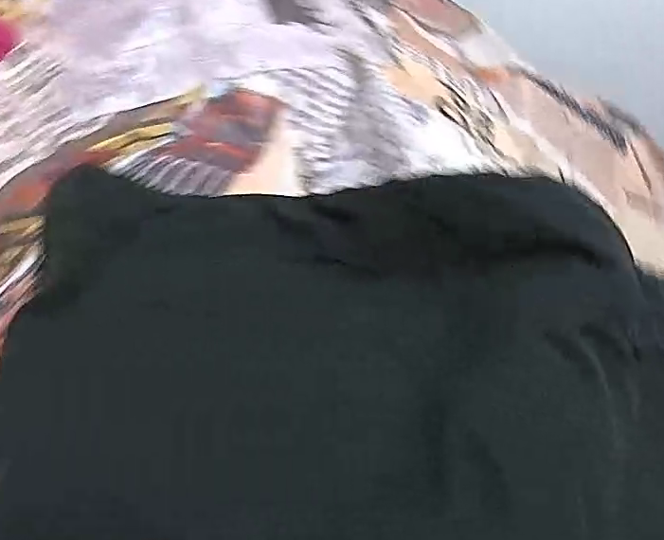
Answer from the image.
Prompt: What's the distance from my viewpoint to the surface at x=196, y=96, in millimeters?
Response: Estimated at 375 millimeters.

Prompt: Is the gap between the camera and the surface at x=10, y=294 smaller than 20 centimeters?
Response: No.

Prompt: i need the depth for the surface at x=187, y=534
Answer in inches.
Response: Roughly 5.9 inches from the viewpoint.

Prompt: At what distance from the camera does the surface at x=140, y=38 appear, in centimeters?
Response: That's 37.3 centimeters.

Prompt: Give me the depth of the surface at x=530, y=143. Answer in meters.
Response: That's 0.571 meters.

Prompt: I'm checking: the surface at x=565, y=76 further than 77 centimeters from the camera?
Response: Yes.

